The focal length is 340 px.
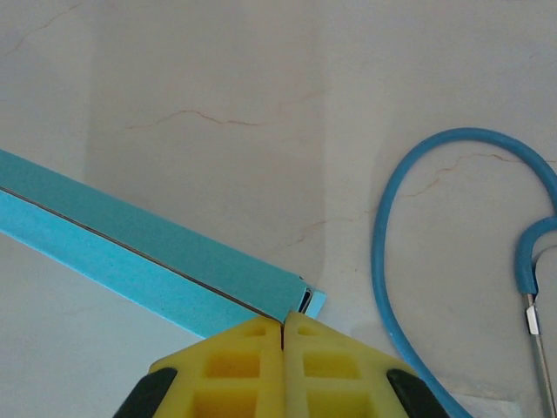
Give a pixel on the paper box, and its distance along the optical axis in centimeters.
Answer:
(157, 252), 10.2 centimeters

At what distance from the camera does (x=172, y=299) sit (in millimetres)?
100

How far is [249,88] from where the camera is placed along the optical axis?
12.01 inches

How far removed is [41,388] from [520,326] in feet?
1.033

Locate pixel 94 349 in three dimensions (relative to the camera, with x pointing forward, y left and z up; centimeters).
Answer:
(23.5, 12.6, -9.7)

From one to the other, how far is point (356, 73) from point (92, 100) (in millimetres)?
245

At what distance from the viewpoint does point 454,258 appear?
231 millimetres

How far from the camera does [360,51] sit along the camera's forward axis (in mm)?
307

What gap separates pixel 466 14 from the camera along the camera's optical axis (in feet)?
1.015

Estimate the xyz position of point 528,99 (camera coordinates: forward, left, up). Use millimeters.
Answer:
(270, -201, 87)

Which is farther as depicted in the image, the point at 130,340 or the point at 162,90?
the point at 162,90

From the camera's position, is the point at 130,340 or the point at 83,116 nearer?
the point at 130,340

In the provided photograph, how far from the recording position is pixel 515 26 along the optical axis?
29.8cm

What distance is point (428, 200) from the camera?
248 millimetres

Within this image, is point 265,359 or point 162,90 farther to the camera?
point 162,90

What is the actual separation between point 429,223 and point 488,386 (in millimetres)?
105

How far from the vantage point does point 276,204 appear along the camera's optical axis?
26.0cm

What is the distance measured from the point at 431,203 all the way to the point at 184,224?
18.4 centimetres
